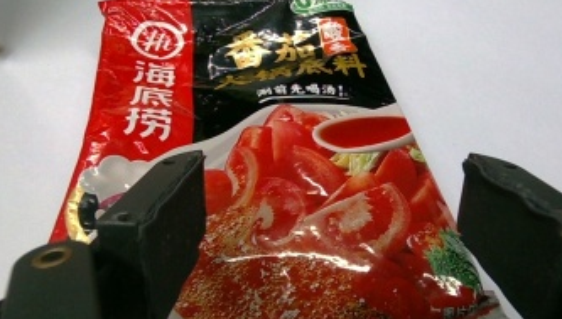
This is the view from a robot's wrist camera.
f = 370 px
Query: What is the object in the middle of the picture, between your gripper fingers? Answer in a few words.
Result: A packet of hotpot soup base
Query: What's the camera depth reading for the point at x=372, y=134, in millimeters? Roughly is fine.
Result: 153 mm
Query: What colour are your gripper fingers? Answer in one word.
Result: Black
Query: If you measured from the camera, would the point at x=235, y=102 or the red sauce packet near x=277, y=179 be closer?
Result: the red sauce packet near x=277, y=179
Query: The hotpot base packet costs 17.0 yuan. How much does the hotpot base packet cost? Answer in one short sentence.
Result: The hotpot base packet costs 17.0 yuan.
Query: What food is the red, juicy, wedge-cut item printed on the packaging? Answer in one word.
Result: Tomato
